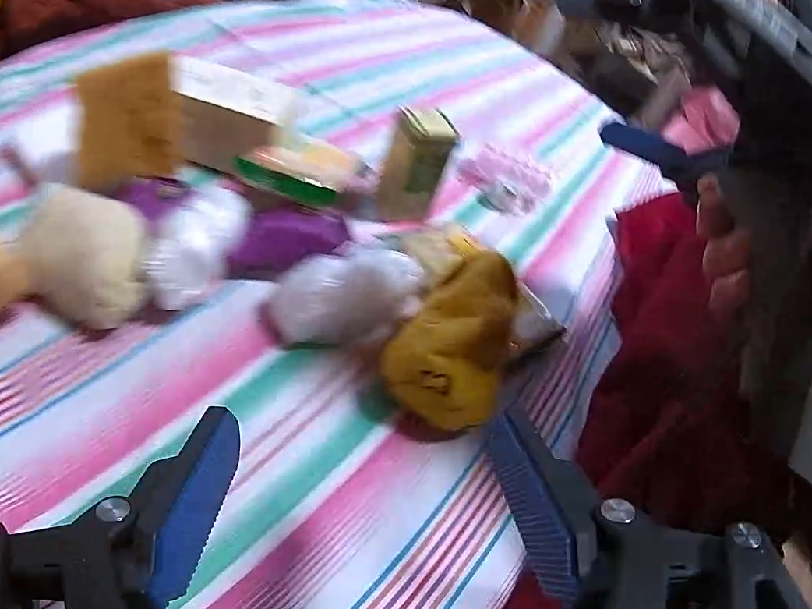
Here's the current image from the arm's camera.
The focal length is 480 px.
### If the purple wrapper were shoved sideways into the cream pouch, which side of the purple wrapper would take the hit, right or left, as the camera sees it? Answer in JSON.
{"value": "left"}

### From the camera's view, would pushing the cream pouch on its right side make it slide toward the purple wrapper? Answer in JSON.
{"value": "no"}

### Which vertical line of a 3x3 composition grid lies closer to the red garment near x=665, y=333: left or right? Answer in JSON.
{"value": "right"}

